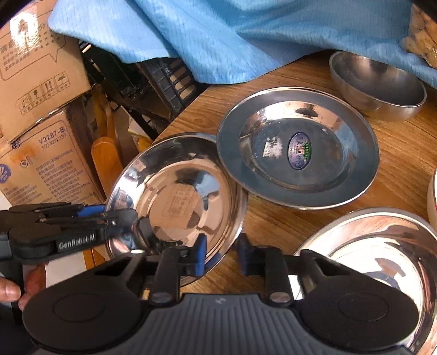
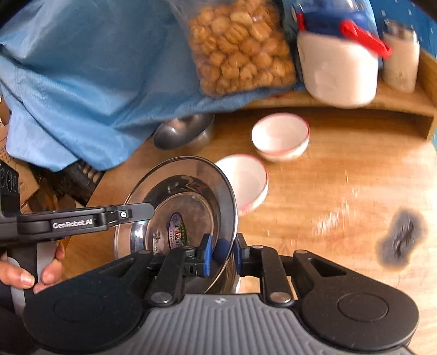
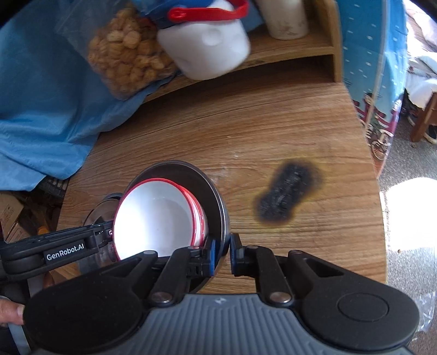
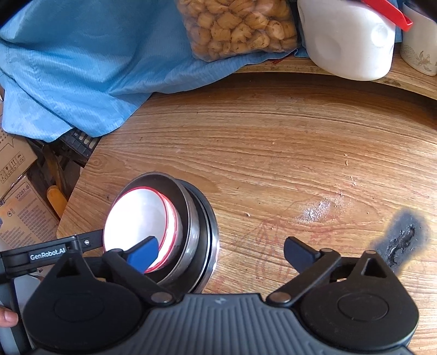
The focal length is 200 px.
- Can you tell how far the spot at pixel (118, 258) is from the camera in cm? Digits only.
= 8
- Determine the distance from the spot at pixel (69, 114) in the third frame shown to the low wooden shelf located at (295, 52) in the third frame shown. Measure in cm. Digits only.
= 55
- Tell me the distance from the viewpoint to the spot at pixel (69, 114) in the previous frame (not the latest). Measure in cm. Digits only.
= 41
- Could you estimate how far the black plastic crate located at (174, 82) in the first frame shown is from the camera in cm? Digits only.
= 30
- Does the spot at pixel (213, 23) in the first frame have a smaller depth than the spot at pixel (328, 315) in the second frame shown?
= No.
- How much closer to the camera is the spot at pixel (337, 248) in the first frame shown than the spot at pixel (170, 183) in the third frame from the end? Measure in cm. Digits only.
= 8
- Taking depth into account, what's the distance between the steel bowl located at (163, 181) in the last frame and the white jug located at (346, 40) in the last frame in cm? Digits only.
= 23
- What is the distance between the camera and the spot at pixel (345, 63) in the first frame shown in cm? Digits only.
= 18
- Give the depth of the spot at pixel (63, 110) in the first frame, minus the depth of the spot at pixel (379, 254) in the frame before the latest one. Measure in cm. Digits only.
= 8
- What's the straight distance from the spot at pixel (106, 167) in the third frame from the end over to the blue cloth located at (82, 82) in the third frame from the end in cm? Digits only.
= 22
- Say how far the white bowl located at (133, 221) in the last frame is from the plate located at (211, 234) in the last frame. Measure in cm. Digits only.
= 8
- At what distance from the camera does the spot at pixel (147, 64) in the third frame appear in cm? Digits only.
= 27
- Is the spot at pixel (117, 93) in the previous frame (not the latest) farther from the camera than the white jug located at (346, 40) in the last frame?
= Yes.
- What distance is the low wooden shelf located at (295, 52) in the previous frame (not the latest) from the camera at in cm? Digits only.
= 22
